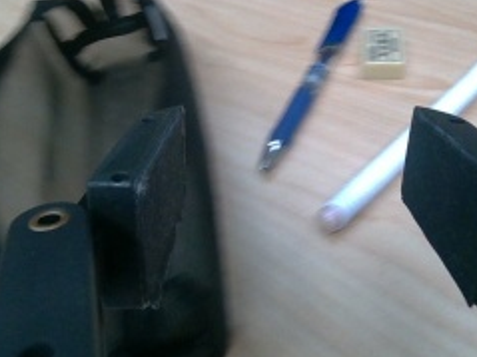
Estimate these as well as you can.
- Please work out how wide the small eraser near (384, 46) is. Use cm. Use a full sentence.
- The small eraser near (384, 46) is roughly 2.3 centimetres across.
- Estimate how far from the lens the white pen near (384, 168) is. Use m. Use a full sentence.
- Relative to the camera, the white pen near (384, 168) sits at a depth of 0.201 metres.
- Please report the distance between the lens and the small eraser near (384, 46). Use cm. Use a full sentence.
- From the lens, the small eraser near (384, 46) is about 25.0 centimetres away.
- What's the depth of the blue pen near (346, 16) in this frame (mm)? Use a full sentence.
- Looking through the camera, the blue pen near (346, 16) is about 278 millimetres away.
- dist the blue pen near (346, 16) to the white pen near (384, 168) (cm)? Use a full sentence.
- The Euclidean distance from the blue pen near (346, 16) to the white pen near (384, 168) measures 11.8 centimetres.
